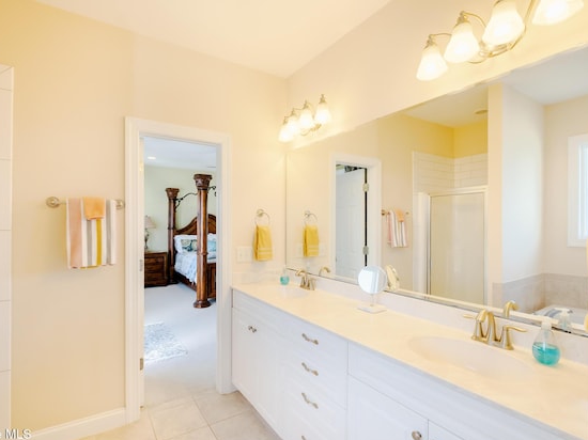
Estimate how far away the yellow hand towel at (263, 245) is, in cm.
240.5
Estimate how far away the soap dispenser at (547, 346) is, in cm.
99.1
